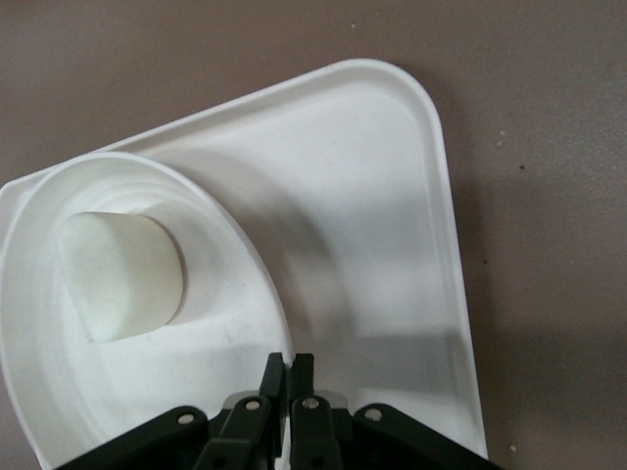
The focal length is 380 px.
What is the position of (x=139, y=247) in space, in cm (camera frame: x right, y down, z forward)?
(-8.2, 0.5, 17.5)

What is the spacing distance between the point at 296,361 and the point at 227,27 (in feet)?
0.516

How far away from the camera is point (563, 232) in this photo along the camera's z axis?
131 mm

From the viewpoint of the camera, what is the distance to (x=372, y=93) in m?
0.149

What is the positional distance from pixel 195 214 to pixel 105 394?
13.3cm

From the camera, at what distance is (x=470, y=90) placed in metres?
0.139

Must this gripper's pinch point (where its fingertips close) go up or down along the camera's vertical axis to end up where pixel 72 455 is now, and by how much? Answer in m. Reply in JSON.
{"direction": "down", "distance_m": 0.069}

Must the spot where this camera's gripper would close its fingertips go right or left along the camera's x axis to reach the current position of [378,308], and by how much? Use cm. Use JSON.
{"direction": "right", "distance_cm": 3.7}

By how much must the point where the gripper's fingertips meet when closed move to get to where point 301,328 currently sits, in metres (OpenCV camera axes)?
(0.004, -0.017, 0.014)

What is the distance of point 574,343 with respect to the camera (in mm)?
133

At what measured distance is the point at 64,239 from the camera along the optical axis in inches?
6.80

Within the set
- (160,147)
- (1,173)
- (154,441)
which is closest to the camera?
(154,441)

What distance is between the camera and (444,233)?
14.4 centimetres

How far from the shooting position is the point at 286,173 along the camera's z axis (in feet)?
0.562

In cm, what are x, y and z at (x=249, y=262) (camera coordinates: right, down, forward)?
(-3.1, 1.2, 17.5)

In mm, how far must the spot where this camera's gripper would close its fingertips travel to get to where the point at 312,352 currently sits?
17

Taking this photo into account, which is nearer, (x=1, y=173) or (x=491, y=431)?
(x=491, y=431)

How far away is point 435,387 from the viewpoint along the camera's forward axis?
0.154 metres

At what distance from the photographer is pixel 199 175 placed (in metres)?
0.194

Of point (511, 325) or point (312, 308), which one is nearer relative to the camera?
point (511, 325)

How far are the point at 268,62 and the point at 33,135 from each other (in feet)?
0.624

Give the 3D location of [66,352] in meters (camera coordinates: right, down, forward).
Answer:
(-0.156, 0.073, 0.234)

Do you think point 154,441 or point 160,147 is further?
point 160,147

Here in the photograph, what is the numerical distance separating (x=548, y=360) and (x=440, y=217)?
65mm

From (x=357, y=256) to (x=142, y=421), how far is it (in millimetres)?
165

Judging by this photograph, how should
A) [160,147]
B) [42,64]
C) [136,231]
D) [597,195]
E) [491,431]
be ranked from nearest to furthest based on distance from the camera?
[597,195] < [491,431] < [136,231] < [160,147] < [42,64]

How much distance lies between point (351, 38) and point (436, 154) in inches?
2.44
